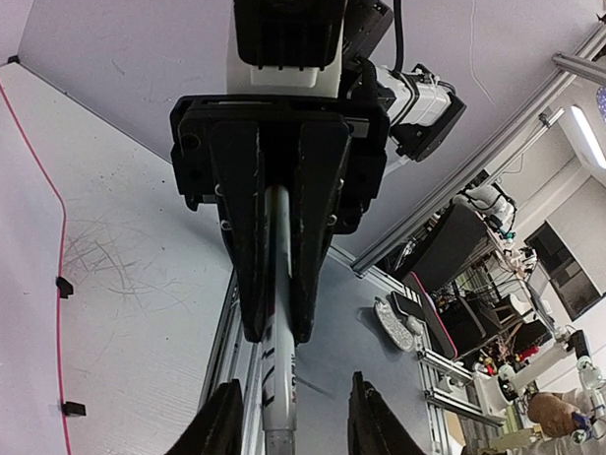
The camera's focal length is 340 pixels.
Input: From where the camera is, is the spot at (207, 63) the more distant one compared to the spot at (547, 195)?
Output: Nope
Input: Which one's further back, the spot at (74, 283) or the spot at (518, 70)?
Output: spot at (518, 70)
Input: Can you tell how far the spot at (121, 76) is from the camera in mm? Just the number.
Output: 594
Input: What's the depth to the spot at (533, 288) in mm? Just the number.
Output: 2223
Input: Tell me how far into the scene the spot at (39, 354) sits, measured from the camera. I need it in mm. Just the number.
Output: 248
